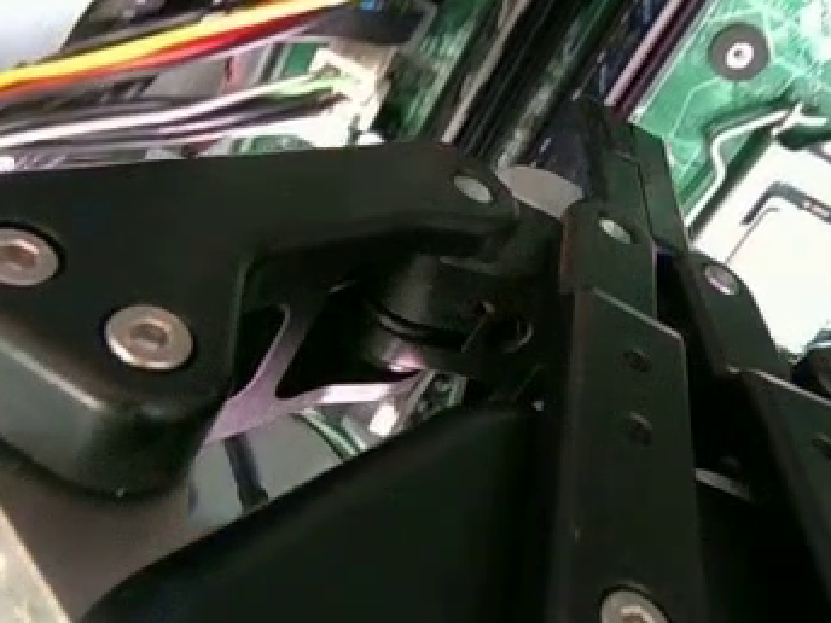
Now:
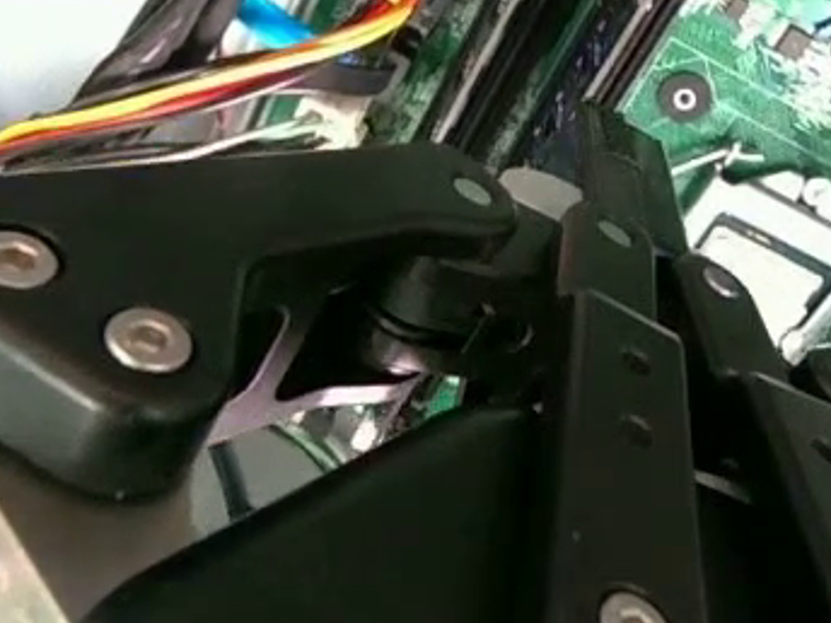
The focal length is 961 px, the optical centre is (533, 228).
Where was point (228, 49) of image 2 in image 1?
out of view
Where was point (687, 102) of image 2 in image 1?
[741, 59]
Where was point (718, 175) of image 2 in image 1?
[775, 139]
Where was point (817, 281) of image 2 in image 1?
out of view
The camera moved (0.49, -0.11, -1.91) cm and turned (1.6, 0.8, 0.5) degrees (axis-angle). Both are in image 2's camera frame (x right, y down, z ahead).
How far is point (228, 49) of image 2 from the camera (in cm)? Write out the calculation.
In image 1: out of view, so can't triangulate
Estimated depth ≈ 17.4 cm
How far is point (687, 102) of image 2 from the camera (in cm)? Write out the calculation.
In image 1: (741, 59)
Lens distortion: small
Corrected for the turn = (741, 59) rotated by (-1.6, -0.8, -0.5) degrees = (725, 85)
Parallax in x = 725 - 687 = 38 px
Pixels from centre = 725 - 533 = 192 px
Depth = (focal length · move right - pixels from centre · move ahead) / parallax = (961 · 0.49 - 192 · (-1.91)) / 38 = (470.89 - (-366.72)) / 38 = 837.61 / 38 = 22.0 cm
